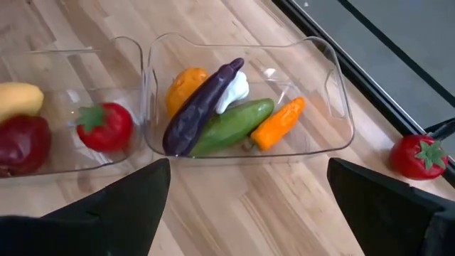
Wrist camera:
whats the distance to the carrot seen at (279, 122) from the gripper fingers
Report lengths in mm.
256
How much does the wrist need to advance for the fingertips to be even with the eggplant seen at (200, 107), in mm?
198
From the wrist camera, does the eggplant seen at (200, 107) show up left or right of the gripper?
left
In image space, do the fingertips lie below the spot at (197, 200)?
no
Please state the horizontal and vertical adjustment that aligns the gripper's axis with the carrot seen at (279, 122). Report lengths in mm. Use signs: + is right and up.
(63, -59)
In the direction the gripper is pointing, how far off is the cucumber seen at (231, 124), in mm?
224
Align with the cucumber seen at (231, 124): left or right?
left
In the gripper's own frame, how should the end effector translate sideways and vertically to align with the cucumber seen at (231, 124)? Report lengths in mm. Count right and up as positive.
(-11, -57)
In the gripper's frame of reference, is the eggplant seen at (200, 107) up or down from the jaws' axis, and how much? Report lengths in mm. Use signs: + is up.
-23
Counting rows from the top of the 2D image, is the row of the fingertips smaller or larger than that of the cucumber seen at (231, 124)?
larger
